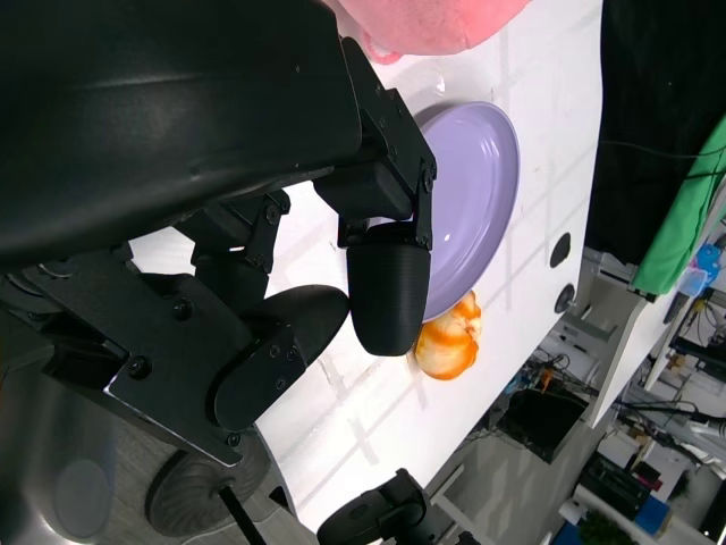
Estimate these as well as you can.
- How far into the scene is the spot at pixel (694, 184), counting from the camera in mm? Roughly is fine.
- 797 millimeters.
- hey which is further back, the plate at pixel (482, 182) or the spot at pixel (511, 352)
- The spot at pixel (511, 352).
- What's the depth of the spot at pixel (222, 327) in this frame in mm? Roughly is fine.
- 95 millimeters.
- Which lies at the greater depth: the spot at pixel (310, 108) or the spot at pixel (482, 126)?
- The spot at pixel (482, 126).
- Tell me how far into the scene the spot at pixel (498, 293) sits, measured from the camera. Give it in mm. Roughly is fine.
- 591 millimeters.
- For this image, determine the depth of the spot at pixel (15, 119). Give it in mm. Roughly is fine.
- 50 millimeters.
